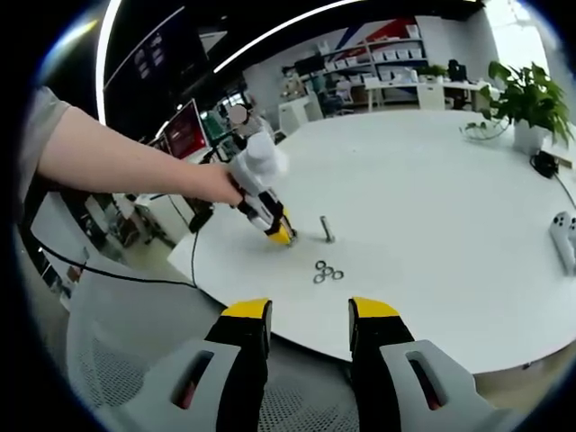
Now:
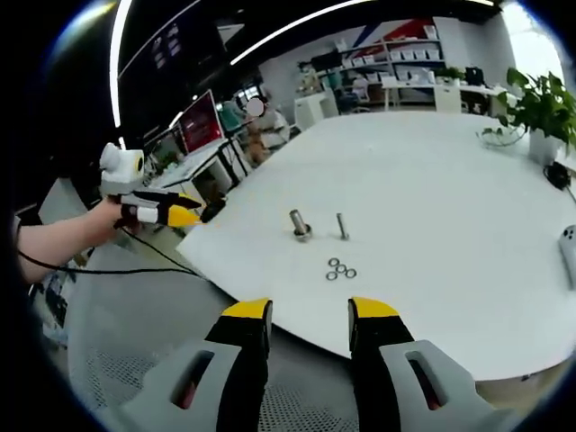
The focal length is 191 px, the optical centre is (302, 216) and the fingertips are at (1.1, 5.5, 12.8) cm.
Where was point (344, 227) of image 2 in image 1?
[328, 229]
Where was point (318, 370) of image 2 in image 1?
[314, 373]
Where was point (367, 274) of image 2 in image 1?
[354, 276]
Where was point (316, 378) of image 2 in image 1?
[313, 381]
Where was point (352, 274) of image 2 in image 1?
[339, 276]
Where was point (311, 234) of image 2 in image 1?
[297, 238]
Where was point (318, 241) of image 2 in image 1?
[304, 245]
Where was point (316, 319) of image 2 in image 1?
[308, 323]
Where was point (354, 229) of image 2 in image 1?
[339, 231]
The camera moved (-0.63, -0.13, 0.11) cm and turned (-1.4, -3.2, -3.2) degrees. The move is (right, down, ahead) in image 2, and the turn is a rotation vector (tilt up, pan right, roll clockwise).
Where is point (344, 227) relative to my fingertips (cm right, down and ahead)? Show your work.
In image 1: (328, 229)
Lens distortion: small
With the camera's turn undone = (328, 229) rotated by (1.4, 3.2, 3.2) degrees = (338, 226)
Parallax in x = 338 - 344 = -6 px, too small to triangulate
Depth ≈ 33.1 cm
Right of the camera = (x - centre x) × depth / focal length = (344 - 302) × 33.1 / 191 = 7.3 cm
Down from the camera = (y - centre y) × depth / focal length = (227 - 216) × 33.1 / 191 = 1.9 cm
Offset = (right, down, depth) - fingertips = (7.3, 1.9, 33.1) - (1.1, 5.5, 12.8) = (6.2, -3.6, 20.3) cm
Is that point where the fingertips would close? no
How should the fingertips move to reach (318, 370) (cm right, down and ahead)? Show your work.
In image 1: (314, 373)
Lens distortion: too large to triangulate
Depth ≈ 18.9 cm
Right of the camera ≈ 2.0 cm
Down from the camera ≈ 20.3 cm
Offset = (right, down, depth) - fingertips = (2.0, 20.3, 18.9) - (1.1, 5.5, 12.8) = (0.9, 14.8, 6.1) cm
Is that point where the fingertips would close? no
